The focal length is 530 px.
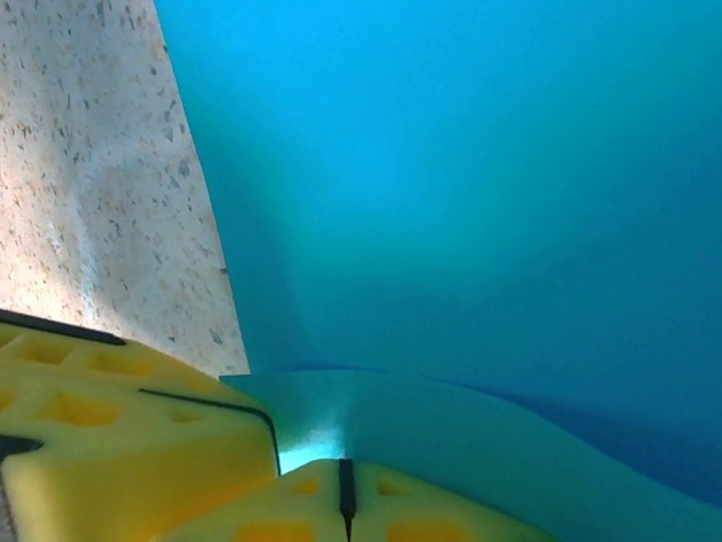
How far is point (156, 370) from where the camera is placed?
9.2 cm

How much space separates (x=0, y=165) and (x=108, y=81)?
0.292 ft

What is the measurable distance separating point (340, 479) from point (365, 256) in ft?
0.114

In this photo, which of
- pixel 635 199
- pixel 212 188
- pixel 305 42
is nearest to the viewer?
pixel 635 199

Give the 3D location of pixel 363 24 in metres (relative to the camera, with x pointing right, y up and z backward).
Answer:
(0.000, 0.030, -0.065)

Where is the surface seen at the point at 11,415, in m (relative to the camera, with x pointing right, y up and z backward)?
(-0.045, -0.018, -0.064)

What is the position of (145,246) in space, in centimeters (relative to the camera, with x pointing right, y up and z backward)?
(-4.9, 0.6, -11.9)

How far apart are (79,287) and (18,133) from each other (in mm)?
48

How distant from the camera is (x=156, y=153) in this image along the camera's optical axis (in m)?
0.105

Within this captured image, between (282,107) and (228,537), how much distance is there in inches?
2.34

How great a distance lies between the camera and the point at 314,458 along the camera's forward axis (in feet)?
0.305

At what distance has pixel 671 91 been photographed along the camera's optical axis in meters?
0.047

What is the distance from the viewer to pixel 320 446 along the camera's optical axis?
91mm

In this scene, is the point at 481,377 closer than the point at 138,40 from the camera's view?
Yes

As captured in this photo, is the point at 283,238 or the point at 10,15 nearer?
the point at 283,238

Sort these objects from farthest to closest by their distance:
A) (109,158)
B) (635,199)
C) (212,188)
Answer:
(109,158) > (212,188) > (635,199)

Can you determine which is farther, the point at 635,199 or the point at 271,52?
the point at 271,52

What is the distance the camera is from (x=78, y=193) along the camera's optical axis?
134mm

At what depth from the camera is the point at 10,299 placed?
20.9 cm

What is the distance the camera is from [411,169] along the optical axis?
0.066 meters

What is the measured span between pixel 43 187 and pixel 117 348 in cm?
8.0

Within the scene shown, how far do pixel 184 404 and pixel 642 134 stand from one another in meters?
0.070

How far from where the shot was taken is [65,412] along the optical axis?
73 mm
